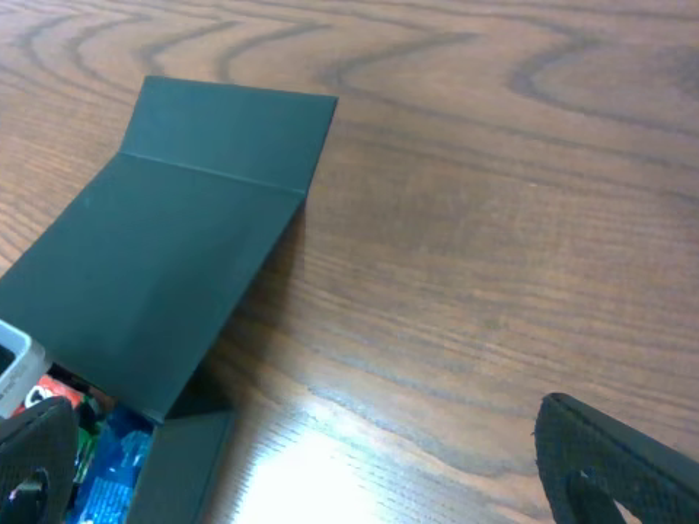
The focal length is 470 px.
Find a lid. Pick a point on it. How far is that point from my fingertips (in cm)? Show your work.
Where the fingertips would meet: pixel (299, 433), depth ≈ 9.5 cm
Lid: pixel (124, 286), depth ≈ 33.9 cm
Forward = object depth − fingertip depth = 33.9 − 9.5 = 24.4 cm
Right of the fingertips ≈ -12.6 cm
Down from the fingertips ≈ -1.6 cm
Straight-line distance = √(forward² + right² + down²) = √(24.4² + (-12.6)² + (-1.6)²) = 27.5 cm
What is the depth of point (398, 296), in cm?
31.0
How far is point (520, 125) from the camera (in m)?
0.298
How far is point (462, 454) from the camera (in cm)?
27.7
